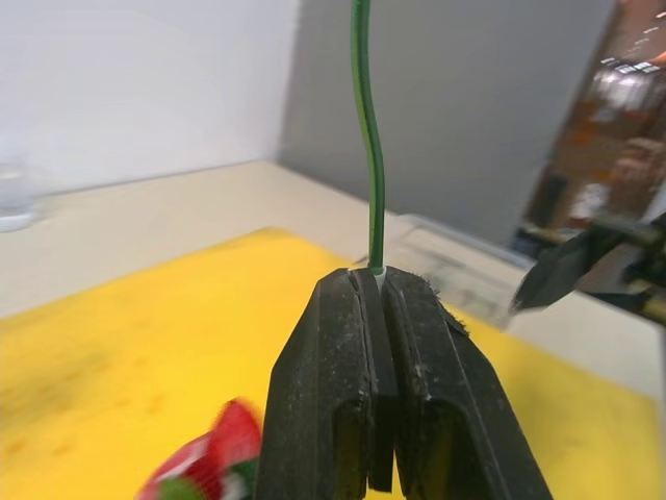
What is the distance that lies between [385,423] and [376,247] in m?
0.04

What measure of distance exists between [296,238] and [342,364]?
51.9 cm

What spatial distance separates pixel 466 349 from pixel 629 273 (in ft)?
0.68

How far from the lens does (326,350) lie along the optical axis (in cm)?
6.4

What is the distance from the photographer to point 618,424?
370 mm

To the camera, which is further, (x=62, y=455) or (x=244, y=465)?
(x=62, y=455)

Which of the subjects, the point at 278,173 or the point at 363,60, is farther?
the point at 278,173

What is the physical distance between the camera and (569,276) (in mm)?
212

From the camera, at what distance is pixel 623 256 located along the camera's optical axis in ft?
0.73

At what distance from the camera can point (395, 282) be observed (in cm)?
8.1

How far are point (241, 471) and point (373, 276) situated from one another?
14.2 cm

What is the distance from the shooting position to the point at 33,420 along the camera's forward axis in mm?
273

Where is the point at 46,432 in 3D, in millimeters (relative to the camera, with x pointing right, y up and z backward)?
(-188, -123, -267)

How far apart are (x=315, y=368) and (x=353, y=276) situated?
1.08 inches

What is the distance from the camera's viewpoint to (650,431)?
37.0cm

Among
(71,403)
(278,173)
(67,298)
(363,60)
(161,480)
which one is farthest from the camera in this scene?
(278,173)

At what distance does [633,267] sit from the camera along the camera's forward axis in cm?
22.3

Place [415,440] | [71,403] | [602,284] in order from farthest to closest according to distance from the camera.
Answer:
[71,403] → [602,284] → [415,440]

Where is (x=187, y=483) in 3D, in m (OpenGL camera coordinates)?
(-0.063, -0.103, -0.175)

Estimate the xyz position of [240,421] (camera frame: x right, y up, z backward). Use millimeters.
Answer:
(-45, -87, -201)

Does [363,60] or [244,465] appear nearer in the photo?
[363,60]

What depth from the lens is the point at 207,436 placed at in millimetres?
197

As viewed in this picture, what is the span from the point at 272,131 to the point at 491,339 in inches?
29.24
